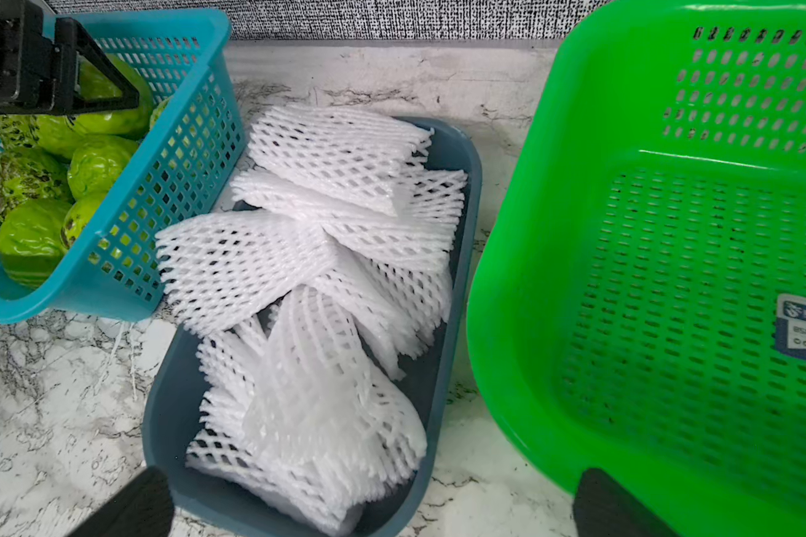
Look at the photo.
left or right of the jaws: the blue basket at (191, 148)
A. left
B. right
A
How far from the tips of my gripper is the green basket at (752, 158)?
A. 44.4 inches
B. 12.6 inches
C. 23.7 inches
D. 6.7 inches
B
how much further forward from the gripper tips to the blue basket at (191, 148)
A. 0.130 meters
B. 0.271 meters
B
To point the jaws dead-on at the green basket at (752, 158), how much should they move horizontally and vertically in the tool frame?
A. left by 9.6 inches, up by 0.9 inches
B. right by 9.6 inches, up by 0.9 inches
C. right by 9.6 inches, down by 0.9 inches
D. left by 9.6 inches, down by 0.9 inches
B
